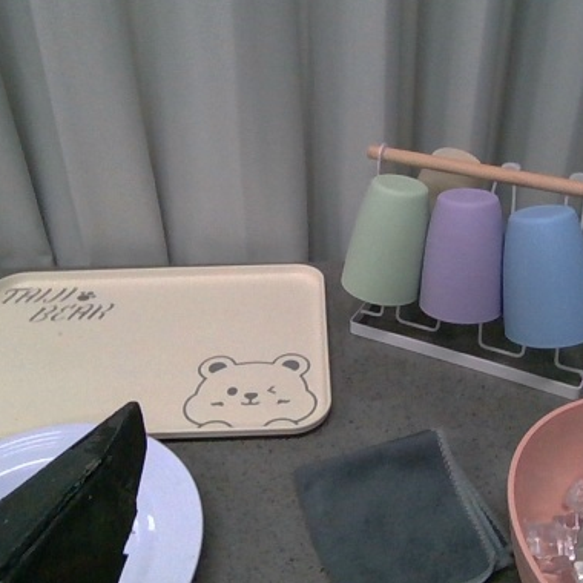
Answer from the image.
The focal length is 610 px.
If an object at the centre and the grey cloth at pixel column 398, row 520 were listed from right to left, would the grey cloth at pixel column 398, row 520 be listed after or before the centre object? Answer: before
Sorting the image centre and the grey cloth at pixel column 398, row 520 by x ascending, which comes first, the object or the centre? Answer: the centre
